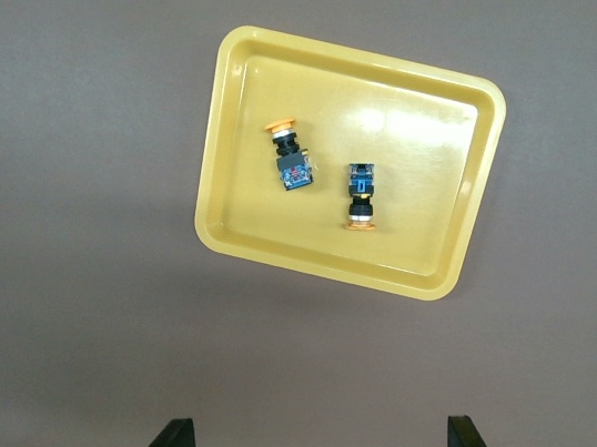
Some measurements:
Is the yellow tray's width bigger than 15 cm? True or false?

True.

What's the depth of the yellow tray in this frame?

51.0 cm.

